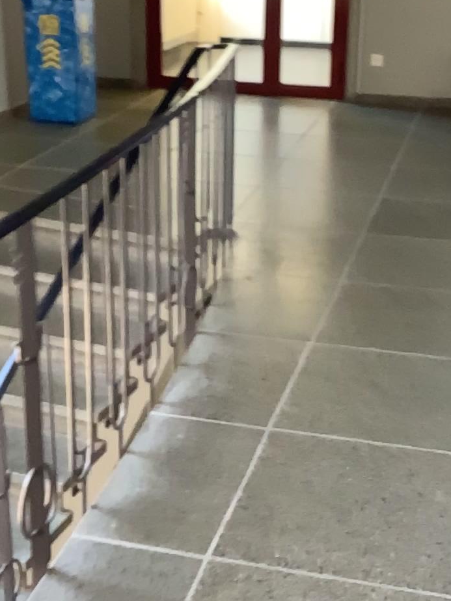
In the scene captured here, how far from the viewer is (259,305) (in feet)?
13.8

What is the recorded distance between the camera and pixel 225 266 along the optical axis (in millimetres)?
4667

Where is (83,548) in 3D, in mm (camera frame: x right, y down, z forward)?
(-354, 620, 2681)

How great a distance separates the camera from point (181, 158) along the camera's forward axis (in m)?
4.01

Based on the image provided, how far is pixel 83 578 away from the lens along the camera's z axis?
8.42ft

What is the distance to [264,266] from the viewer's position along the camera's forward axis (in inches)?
183

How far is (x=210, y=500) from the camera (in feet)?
9.49

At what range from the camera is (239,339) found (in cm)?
389

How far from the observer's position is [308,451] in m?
3.13

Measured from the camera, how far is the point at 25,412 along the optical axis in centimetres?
272
